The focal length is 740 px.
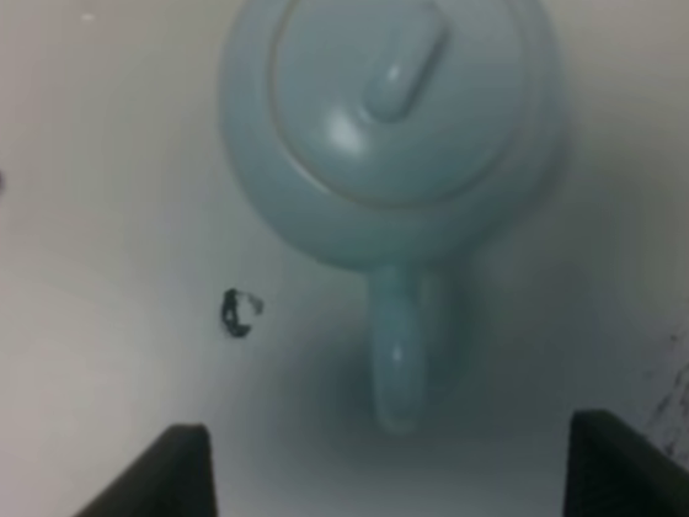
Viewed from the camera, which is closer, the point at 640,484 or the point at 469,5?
the point at 640,484

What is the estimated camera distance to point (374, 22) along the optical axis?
0.131 metres

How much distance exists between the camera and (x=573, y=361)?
207 mm

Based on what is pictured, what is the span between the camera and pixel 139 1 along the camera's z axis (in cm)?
20.6

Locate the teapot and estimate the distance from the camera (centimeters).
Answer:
[393, 102], 13.1 centimeters

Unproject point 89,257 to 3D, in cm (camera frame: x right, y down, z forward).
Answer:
(-7.0, 0.0, 20.5)

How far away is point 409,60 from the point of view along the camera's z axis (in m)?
0.130

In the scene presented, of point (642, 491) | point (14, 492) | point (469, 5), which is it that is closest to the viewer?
point (642, 491)

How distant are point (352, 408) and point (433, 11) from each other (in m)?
0.113

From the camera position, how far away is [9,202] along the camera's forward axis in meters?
0.204

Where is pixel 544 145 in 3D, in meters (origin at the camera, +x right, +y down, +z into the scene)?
(0.056, -0.032, 0.209)

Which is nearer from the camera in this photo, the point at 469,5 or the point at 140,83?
the point at 469,5

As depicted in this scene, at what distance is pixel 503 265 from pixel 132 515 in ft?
0.463

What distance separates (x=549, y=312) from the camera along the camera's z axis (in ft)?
0.682

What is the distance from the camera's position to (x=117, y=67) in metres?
0.206

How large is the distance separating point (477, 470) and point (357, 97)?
0.392 feet

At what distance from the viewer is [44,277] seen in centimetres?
20.4
